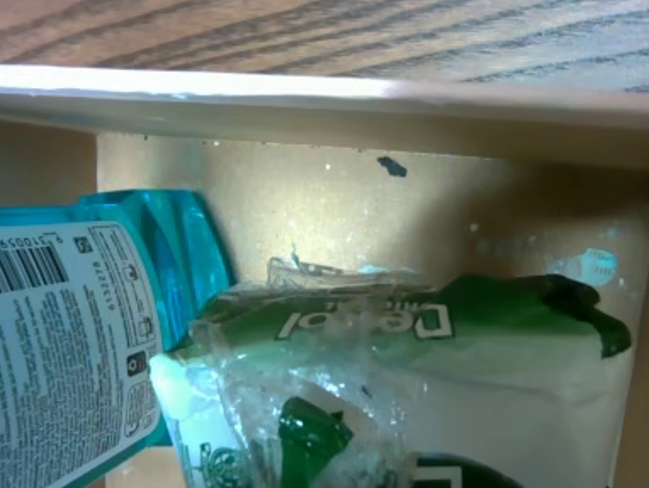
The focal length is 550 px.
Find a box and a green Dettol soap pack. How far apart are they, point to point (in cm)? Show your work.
Box: pixel (491, 191), depth ≈ 16.0 cm
Green Dettol soap pack: pixel (393, 414), depth ≈ 6.3 cm
Offset in the image plane ≈ 5.1 cm
Depth offset = 16.0 - 6.3 = 9.7 cm
Total distance = √(offset in the image plane² + depth offset²) = √(5.1² + 9.7²) = 11.0 cm
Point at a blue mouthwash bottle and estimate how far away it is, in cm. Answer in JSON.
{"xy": [26, 300], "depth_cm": 11.0}
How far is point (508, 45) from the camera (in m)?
0.155
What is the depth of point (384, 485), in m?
0.064
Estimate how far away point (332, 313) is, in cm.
6.8
